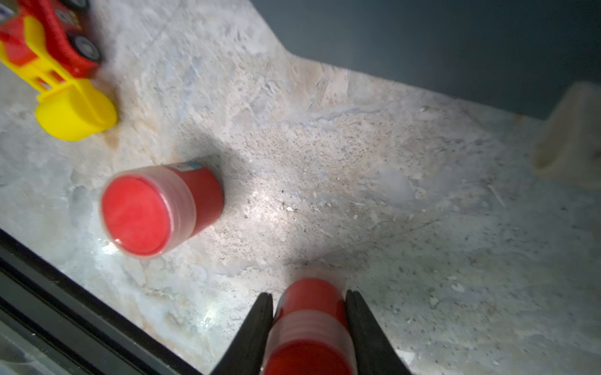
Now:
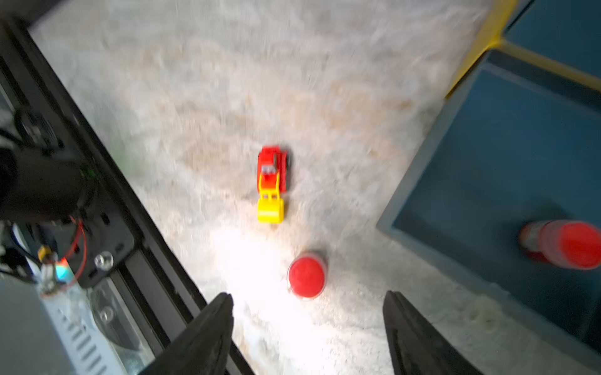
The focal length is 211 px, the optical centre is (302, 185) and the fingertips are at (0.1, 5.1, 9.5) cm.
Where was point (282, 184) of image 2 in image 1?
[60, 45]
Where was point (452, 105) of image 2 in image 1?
out of view
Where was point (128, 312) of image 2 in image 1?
out of view
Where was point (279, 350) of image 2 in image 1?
[195, 320]
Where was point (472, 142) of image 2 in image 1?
out of view
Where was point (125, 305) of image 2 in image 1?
out of view
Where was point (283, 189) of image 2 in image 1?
[73, 58]
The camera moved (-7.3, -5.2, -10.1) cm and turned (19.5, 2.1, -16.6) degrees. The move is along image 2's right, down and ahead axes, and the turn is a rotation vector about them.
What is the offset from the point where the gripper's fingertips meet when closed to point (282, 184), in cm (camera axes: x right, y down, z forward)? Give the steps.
Same point in image 1: (60, 45)
Lens distortion: small
Without the rotation = (60, 45) rotated by (-19.5, -2.1, 16.6) degrees = (123, 77)
Parallax in x = 123 − 282 = -159 px
Pixels from centre = 123 − 302 = -179 px
Depth = (focal length × move right − pixels from centre × move ahead) / parallax = (211 × (-7.3) − (-179) × (-10.1)) / (-159) = (-1540.3 − 1807.9) / (-159) = -3348.2 / (-159) = 21.1 cm
Right of the camera = (x − centre x) × depth / focal length = (282 − 302) × 21.1 / 211 = -2.0 cm
Down from the camera = (y − centre y) × depth / focal length = (184 − 185) × 21.1 / 211 = -0.1 cm
Offset = (right, down, depth) − fingertips = (-2.0, -0.1, 21.1) − (0.1, 5.1, 9.5) = (-2.1, -5.2, 11.6) cm
Between the fingers? no
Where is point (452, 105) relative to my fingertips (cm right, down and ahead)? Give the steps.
Same point in image 1: out of view, so can't triangulate
Depth by eye ≈ 20.7 cm
Right of the camera ≈ 14.7 cm
Down from the camera ≈ -7.4 cm
Offset = (right, down, depth) − fingertips = (14.7, -7.4, 20.7) − (0.1, 5.1, 9.5) = (14.6, -12.5, 11.2) cm
Between the fingers? no
